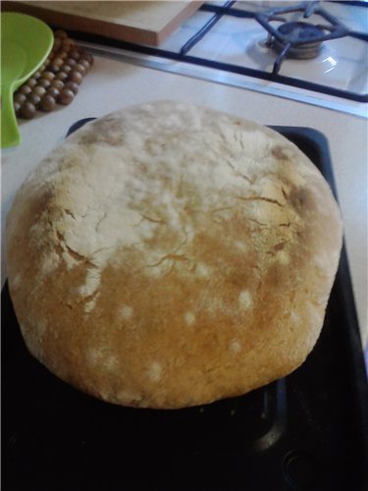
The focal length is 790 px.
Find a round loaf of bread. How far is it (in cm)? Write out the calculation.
Pixel: (172, 257)
Endpoints: (10, 278), (340, 234)
Size in pixels = sqrt((340 - 10)^2 + (278 - 234)^2) = 333 px
Real size: about 31.5 cm
Depth = focal length * real size / size in pixels = 790 * 31.5 / 333 = 74.7 cm
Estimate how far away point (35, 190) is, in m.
0.79
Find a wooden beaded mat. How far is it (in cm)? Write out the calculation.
Pixel: (54, 79)
Endpoints: (21, 117), (80, 46)
Size in pixels = sqrt((80 - 21)^2 + (117 - 46)^2) = 92 px
Real size: about 12.3 cm
Depth = focal length * real size / size in pixels = 790 * 12.3 / 92 = 105.6 cm
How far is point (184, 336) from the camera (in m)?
0.71
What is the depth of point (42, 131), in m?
1.01
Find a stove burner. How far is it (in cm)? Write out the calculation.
Pixel: (300, 39)
Endpoints: (275, 38), (321, 40)
Size in pixels = sqrt((321 - 275)^2 + (40 - 38)^2) = 46 px
Real size: about 6.4 cm
Depth = focal length * real size / size in pixels = 790 * 6.4 / 46 = 109.9 cm
